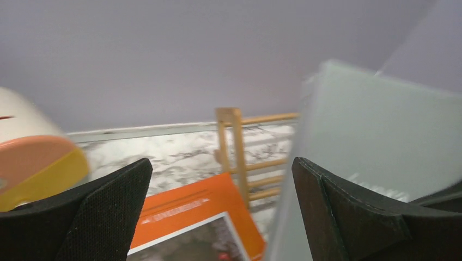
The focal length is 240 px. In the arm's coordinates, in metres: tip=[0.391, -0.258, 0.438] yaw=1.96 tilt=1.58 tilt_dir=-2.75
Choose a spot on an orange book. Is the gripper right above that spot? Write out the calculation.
Orange book: pixel (196, 225)
Spot straight below the gripper: (203, 238)
Gap right in the image ≈ -0.009 m
Gap up in the image ≈ 0.015 m
Image right, in the arm's axes = (cos(yaw), sin(yaw)) = (cos(1.96), sin(1.96)) = (-0.379, 0.925)
Image up, in the arm's axes = (-sin(yaw), cos(yaw)) = (-0.925, -0.379)
Move = gap right × image right + gap up × image up = -0.009 × (-0.379, 0.925) + 0.015 × (-0.925, -0.379) = (-0.010, -0.014) m
Target = tip + move = (0.391, -0.258) + (-0.010, -0.014) = (0.381, -0.272) m
Distance to move = √((-0.010)² + (-0.014)²) = 0.017 m
Lined up (within 0.02 m)? 0.017 < 0.02, so yes
